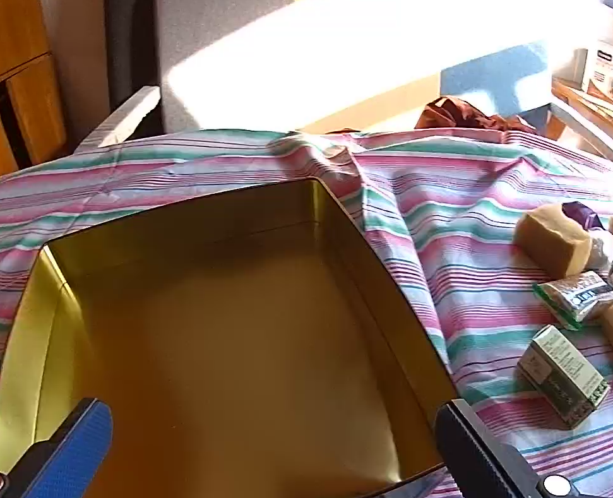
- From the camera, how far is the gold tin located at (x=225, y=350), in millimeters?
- 277 millimeters.
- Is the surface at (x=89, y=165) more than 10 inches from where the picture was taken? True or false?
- true
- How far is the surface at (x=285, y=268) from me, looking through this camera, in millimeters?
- Close to 345 millimeters.
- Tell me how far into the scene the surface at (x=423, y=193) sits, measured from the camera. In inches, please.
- The camera is 17.2 inches from the surface at (x=423, y=193).
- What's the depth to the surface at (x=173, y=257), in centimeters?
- Roughly 36.2 centimeters.
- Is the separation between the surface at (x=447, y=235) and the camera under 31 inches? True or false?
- true
